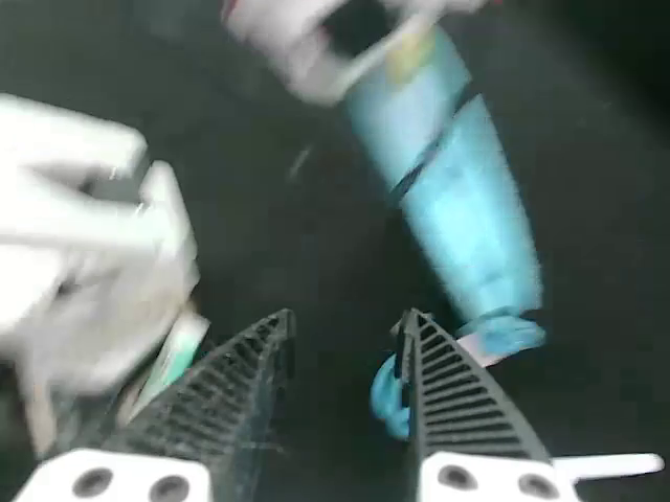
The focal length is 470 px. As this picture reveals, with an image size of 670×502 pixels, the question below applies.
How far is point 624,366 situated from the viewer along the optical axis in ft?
1.12

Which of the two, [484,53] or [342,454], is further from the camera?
[484,53]

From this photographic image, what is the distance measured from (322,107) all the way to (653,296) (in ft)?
1.01

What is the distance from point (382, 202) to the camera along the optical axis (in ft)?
1.24

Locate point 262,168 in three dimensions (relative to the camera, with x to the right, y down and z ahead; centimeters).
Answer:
(-5.4, -6.2, 38.2)

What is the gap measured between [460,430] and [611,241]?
0.37 metres

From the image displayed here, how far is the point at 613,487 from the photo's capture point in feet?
1.00

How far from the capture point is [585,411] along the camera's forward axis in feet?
1.06

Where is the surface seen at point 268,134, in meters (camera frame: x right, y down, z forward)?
(-0.050, -0.093, 0.398)

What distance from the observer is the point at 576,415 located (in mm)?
323

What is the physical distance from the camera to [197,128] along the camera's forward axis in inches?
15.49

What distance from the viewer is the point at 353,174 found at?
1.275 ft

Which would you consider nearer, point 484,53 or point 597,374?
point 597,374

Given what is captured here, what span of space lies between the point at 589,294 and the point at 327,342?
207 mm

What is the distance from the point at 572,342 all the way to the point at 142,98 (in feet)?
1.28

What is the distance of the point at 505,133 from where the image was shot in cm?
43.1

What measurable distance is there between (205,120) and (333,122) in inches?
4.24

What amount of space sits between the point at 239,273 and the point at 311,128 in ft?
0.48

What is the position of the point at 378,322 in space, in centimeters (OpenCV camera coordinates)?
(3.5, 5.4, 33.5)

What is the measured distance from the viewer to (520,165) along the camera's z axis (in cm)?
41.6
